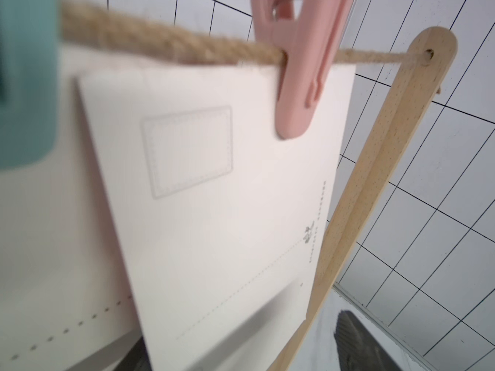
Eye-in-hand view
<question>do i go right to grab the pink peg located at 302,75?</question>
<answer>Yes.</answer>
<question>how much further does the gripper need to advance to be level with the pink peg located at 302,75
(Unit: cm) Just the number.</question>
<answer>0.5</answer>
